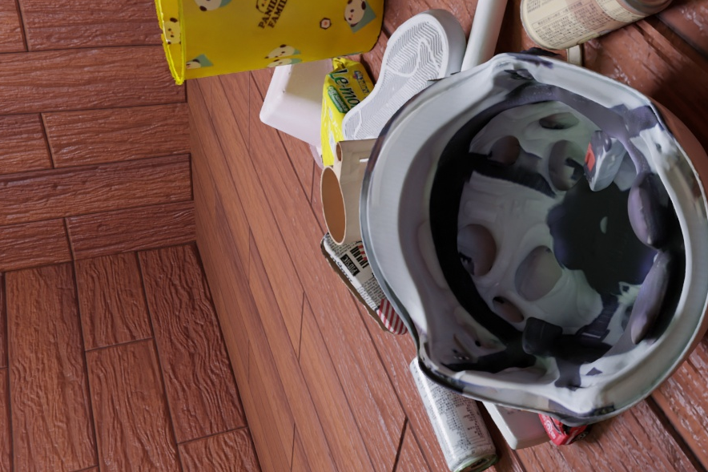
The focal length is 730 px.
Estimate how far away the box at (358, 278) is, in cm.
91.9
